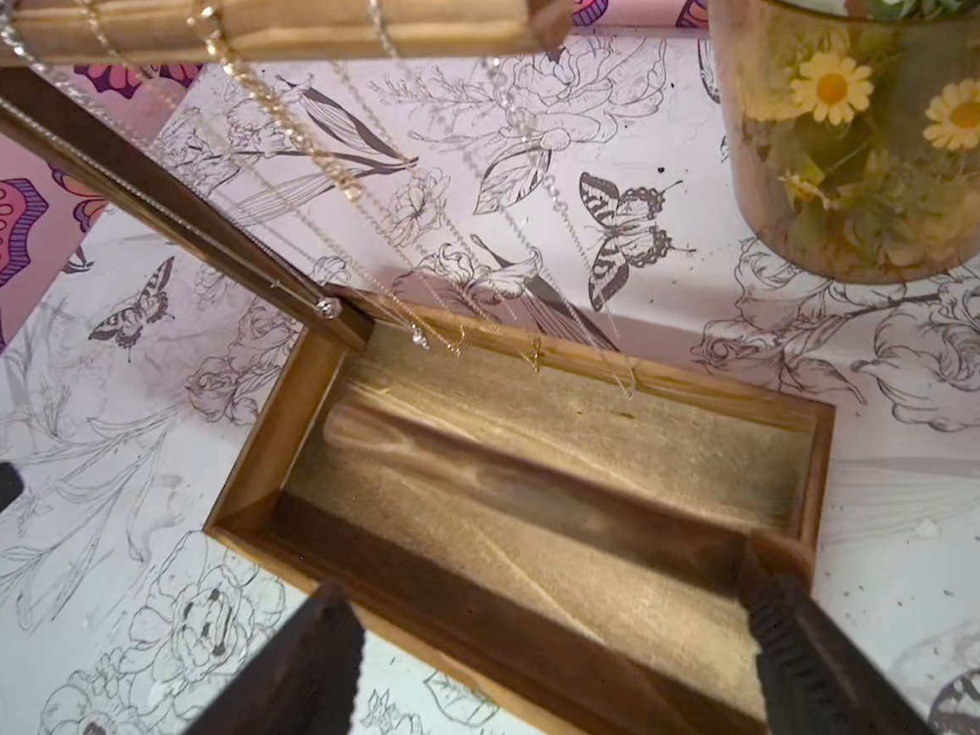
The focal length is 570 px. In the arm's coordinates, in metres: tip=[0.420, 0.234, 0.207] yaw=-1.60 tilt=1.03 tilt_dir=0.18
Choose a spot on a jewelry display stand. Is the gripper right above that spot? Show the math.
Jewelry display stand: at (385, 491)
Where the gripper would land: (691, 638)
Gap right in the picture ≈ -0.167 m
Gap up in the picture ≈ 0.068 m
Picture right, in the arm's axes = (cos(yaw), sin(yaw)) = (cos(-1.60), sin(-1.60)) = (-0.029, -1.000)
Picture up, in the arm's axes = (-sin(yaw), cos(yaw)) = (1.000, -0.029)
Move = gap right × picture right + gap up × picture up = -0.167 × (-0.029, -1.000) + 0.068 × (1.000, -0.029) = (0.073, 0.165) m
Goal = tip + move = (0.420, 0.234) + (0.073, 0.165) = (0.493, 0.399) m
Distance to move = √(0.073² + 0.165²) = 0.180 m
Lined up (within 0.02 m)? 0.180 ≥ 0.02, so no
